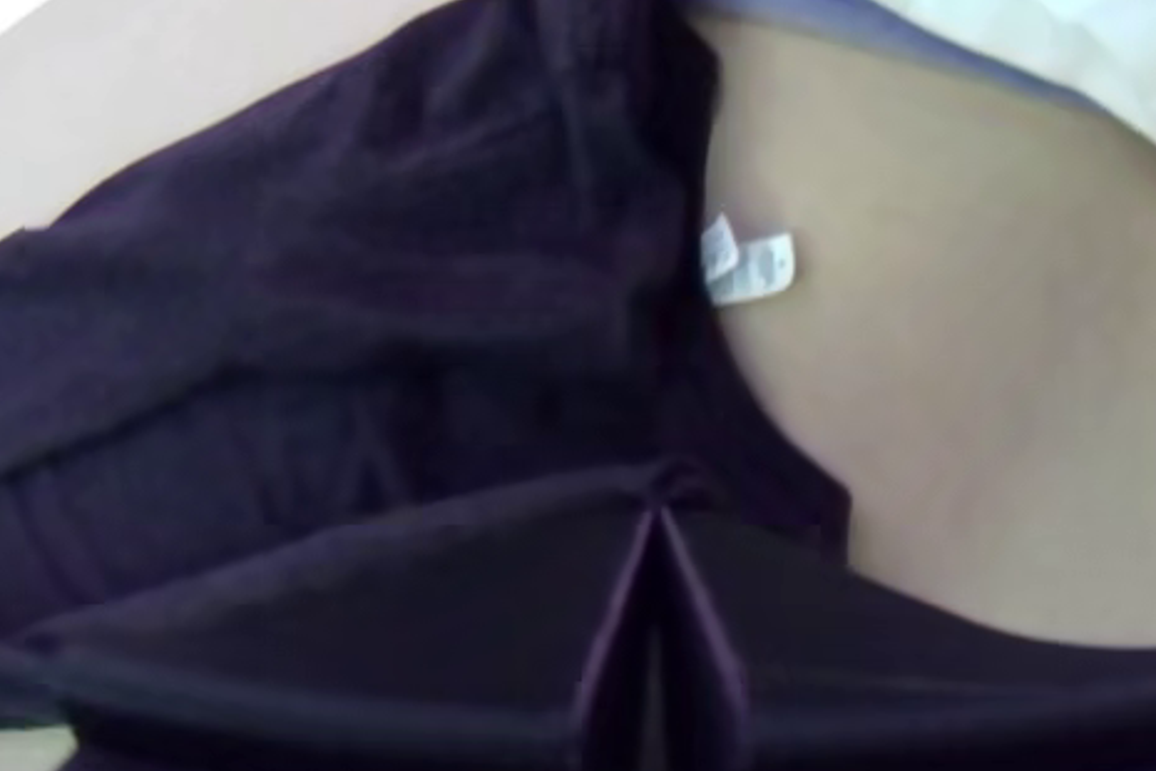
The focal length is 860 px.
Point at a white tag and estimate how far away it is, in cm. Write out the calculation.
Position in the image: (752, 267)
Endpoints: (703, 264), (793, 249)
Apparent size = sqrt((793 - 703)**2 + (264 - 249)**2) = 91 px
Actual size ~ 2.7 cm
Distance = focal length * actual size / apparent size = 860 * 2.7 / 91 = 25.5 cm
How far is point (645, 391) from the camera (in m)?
0.244
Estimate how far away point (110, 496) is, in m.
0.300
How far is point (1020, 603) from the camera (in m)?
0.211
